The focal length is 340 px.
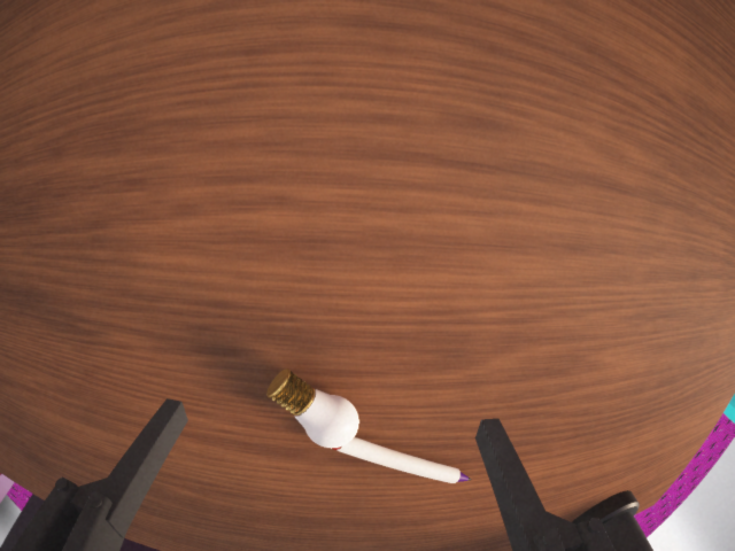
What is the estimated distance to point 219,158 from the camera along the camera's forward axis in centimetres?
10.2

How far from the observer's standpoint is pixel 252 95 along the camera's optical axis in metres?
0.10

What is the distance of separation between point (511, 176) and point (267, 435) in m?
0.16

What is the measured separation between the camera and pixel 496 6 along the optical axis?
85 millimetres

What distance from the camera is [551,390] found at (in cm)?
14.6

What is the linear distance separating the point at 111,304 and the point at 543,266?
18.4 cm

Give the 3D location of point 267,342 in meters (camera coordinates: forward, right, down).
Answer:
(0.127, -0.040, 0.027)

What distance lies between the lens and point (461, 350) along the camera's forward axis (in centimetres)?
13.3

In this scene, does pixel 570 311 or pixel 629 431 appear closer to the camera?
pixel 570 311

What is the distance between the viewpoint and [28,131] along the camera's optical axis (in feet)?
0.28

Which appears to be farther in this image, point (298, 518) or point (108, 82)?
point (298, 518)

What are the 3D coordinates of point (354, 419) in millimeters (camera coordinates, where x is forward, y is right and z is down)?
(124, -5, 57)

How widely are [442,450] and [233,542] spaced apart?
19.6cm

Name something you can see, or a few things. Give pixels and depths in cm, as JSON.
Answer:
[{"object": "bulb", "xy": [316, 410], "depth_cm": 11.9}, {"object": "pen", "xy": [401, 462], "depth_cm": 14.6}]

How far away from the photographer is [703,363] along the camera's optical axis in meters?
0.16

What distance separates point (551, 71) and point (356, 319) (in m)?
0.12

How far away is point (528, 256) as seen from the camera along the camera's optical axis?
0.12 meters

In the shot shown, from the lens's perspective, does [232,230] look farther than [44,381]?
No
